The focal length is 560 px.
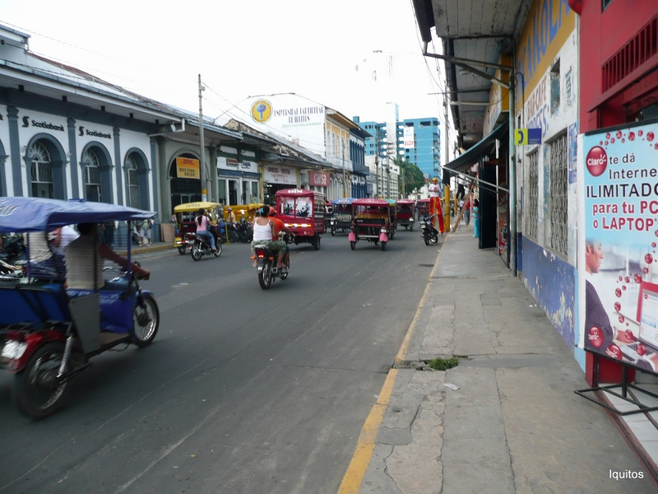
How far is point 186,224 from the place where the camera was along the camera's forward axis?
79.9ft

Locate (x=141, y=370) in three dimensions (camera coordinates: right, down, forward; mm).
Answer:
(-2102, 1375, 6289)

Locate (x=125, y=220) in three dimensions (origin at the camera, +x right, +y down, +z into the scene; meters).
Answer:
(-2.23, -0.29, 6.17)

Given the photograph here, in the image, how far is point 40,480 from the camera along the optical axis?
378 cm

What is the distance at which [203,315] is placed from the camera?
927 cm

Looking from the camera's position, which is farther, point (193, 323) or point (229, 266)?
point (229, 266)

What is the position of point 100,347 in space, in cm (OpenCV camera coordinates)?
(-237, 104, 583)

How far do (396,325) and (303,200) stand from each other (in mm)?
14901

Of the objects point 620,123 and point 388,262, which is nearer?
point 620,123

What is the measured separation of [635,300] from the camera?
391 cm

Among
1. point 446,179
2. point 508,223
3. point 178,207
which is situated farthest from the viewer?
point 178,207

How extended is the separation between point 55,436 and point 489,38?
1076 cm

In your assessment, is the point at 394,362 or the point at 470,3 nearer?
the point at 394,362

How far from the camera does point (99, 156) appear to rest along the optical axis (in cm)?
2481

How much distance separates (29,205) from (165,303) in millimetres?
5785

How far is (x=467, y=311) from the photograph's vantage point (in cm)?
899

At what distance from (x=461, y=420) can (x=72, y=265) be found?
4.10 m

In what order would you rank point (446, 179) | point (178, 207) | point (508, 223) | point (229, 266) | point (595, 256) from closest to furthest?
point (595, 256) → point (508, 223) → point (229, 266) → point (446, 179) → point (178, 207)

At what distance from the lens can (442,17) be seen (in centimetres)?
1008

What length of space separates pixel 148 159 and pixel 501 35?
67.7ft

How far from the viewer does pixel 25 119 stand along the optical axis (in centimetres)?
2030

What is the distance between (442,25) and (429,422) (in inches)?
325

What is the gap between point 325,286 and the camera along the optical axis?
1230 cm
